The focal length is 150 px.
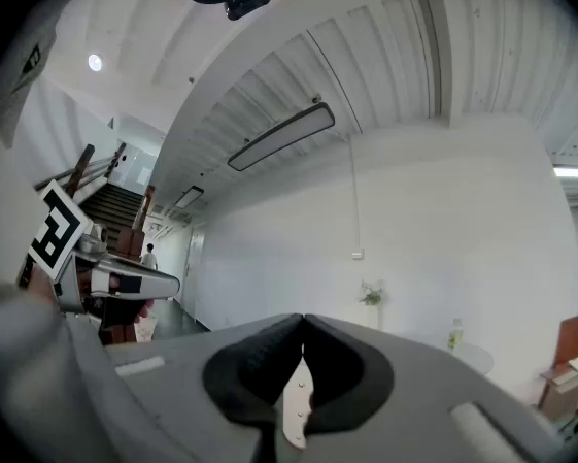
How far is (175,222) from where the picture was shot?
13.303 ft

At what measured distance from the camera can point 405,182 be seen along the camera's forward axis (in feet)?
3.247

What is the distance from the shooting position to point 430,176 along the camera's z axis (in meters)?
0.868

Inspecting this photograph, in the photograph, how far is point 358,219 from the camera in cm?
117.2

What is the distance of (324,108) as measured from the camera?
87.8 centimetres

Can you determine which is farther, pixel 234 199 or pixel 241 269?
pixel 234 199

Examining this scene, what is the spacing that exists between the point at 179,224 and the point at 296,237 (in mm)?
4262

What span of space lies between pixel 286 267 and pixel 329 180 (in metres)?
0.944

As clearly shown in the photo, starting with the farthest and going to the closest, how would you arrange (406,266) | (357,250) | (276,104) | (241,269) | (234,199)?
1. (234,199)
2. (241,269)
3. (276,104)
4. (357,250)
5. (406,266)

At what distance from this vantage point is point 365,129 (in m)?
1.330

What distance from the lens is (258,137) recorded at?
1256mm

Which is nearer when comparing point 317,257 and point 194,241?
point 317,257

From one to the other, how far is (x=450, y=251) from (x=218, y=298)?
269.4cm

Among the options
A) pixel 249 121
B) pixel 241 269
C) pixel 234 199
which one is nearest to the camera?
pixel 249 121

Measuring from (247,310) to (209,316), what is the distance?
108.1cm

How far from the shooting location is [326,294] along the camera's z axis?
1163mm

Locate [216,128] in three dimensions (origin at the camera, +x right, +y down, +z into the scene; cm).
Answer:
(-81.7, -113.8, 150.2)

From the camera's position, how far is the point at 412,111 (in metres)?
0.981

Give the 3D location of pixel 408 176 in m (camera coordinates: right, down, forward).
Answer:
(0.919, -0.439, 0.981)

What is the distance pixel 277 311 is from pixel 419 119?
233.0cm

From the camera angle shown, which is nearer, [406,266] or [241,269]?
[406,266]

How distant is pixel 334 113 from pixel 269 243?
58.60 inches

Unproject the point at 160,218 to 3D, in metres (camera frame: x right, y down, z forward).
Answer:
(-3.786, -0.413, 3.950)
